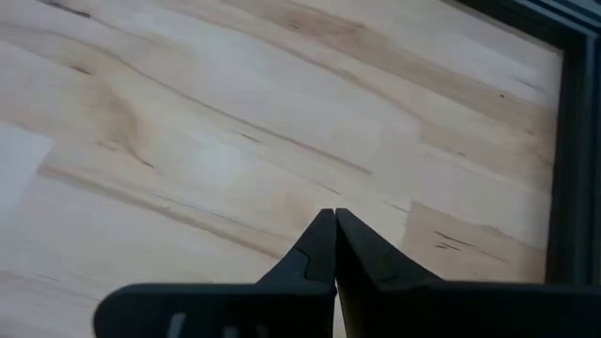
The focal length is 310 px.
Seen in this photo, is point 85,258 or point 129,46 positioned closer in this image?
point 85,258

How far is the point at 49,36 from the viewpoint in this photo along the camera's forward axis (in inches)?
7.27

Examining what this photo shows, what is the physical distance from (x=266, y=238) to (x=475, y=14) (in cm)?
25.3

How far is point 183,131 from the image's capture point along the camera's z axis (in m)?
0.19

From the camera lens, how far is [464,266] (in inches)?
7.88

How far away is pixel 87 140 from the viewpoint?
0.17 meters

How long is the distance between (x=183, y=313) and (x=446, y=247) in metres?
0.20

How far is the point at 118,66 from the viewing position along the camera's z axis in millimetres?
188

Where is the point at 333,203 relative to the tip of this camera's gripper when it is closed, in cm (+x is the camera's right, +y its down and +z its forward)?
(0.8, 0.3, 8.5)

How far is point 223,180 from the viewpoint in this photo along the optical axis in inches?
7.25

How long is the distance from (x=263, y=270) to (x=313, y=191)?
0.185ft

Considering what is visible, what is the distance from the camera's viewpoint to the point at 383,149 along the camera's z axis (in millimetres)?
209

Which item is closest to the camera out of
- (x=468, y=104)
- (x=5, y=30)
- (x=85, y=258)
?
(x=85, y=258)

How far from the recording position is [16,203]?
16.0 cm

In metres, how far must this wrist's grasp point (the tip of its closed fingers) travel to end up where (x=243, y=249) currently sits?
0.09

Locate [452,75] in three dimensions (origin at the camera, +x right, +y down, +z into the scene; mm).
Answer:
(115, -73, 236)

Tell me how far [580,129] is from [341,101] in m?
0.19

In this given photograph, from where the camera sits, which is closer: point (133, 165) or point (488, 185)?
point (133, 165)

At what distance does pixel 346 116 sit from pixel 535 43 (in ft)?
0.64

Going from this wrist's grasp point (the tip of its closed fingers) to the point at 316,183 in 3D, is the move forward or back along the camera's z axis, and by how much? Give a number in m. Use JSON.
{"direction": "forward", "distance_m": 0.085}

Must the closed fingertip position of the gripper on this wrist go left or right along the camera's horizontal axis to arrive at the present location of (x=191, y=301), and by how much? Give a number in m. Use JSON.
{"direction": "left", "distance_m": 0.023}

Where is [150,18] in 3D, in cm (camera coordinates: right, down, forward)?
(-10.2, -10.0, 20.0)

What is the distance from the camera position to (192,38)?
20.2cm

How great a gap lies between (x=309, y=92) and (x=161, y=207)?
11.9 cm

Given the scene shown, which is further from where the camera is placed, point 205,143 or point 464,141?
point 464,141

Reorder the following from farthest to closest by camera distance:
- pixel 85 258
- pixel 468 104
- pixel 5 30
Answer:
pixel 468 104 → pixel 5 30 → pixel 85 258

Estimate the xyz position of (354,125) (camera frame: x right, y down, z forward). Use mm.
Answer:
(34, -30, 210)
